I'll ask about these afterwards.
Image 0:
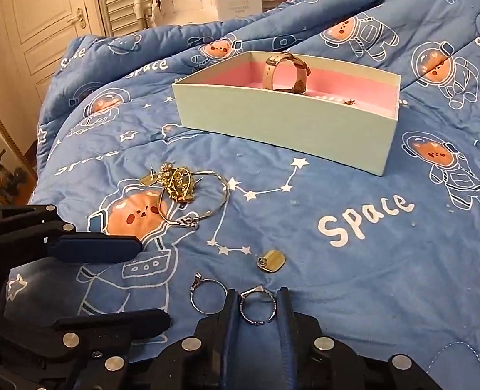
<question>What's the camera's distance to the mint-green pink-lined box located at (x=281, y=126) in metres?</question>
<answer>0.193 m.</answer>
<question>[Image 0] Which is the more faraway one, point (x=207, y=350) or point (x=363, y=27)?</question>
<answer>Point (x=363, y=27).</answer>
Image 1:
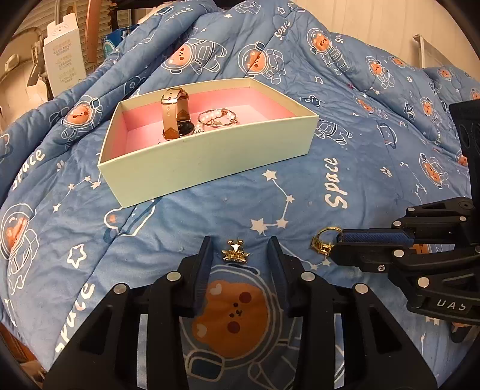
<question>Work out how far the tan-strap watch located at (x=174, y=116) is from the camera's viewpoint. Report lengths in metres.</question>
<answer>0.171 m.</answer>
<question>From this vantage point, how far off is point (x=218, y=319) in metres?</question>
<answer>0.085 m.</answer>
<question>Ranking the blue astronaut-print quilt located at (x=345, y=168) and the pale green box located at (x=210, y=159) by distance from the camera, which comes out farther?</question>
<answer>The blue astronaut-print quilt.</answer>
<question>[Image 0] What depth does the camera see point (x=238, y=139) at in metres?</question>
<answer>0.222 m.</answer>
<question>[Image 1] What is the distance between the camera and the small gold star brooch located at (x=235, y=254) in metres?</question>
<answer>0.113 m.</answer>
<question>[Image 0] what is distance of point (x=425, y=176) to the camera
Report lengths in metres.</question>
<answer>0.166 m.</answer>
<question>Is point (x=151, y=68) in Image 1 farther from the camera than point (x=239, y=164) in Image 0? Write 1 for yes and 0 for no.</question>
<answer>1</answer>
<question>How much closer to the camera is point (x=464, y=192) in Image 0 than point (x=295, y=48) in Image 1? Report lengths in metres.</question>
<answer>0.154 m.</answer>
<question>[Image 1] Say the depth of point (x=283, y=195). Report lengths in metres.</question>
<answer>0.151 m.</answer>
